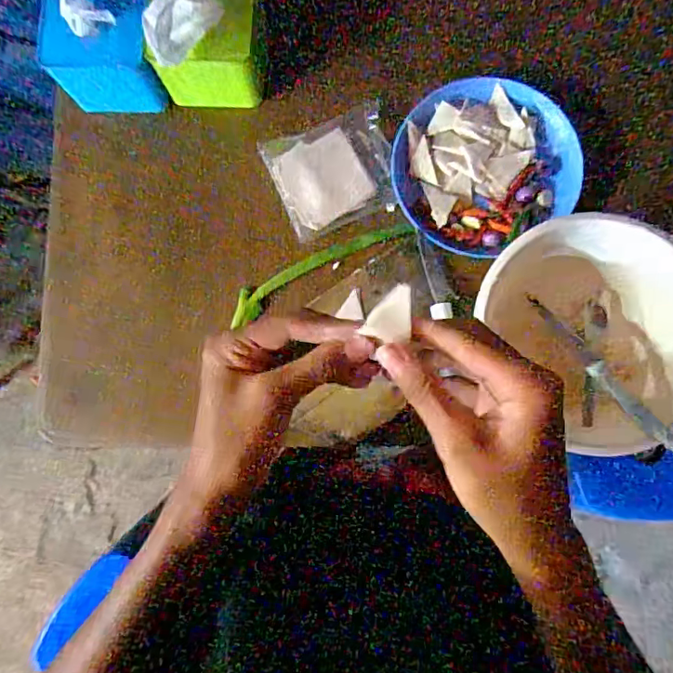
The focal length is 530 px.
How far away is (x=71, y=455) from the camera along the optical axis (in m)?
1.461

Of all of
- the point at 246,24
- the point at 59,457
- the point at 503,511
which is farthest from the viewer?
the point at 59,457

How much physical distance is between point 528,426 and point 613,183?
0.460 meters

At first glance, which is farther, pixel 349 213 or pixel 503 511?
pixel 349 213

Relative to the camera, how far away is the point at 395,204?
65.0cm

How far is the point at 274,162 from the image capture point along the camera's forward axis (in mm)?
661

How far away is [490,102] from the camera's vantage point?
65.0 centimetres

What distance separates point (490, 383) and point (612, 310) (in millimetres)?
438

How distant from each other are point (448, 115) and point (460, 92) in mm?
34

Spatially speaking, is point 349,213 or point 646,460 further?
point 349,213

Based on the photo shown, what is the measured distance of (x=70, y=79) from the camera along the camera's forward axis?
2.100 ft

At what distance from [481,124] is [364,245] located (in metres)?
0.208

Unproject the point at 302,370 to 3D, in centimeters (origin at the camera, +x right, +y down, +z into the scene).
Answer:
(-1.8, 1.8, 27.8)

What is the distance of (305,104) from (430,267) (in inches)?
10.21

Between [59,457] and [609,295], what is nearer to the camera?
[609,295]

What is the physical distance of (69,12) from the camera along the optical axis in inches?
23.23

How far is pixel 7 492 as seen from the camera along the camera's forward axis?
1.458 metres

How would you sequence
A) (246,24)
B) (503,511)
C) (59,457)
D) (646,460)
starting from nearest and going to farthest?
1. (503,511)
2. (646,460)
3. (246,24)
4. (59,457)

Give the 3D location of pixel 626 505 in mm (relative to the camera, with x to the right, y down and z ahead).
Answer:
(286, 167, 519)

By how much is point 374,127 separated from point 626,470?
48.5 cm

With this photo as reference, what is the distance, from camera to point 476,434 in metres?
0.257

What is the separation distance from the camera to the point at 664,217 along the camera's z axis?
0.560 meters

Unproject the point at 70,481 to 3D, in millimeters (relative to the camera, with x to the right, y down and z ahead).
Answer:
(-734, 398, 1449)
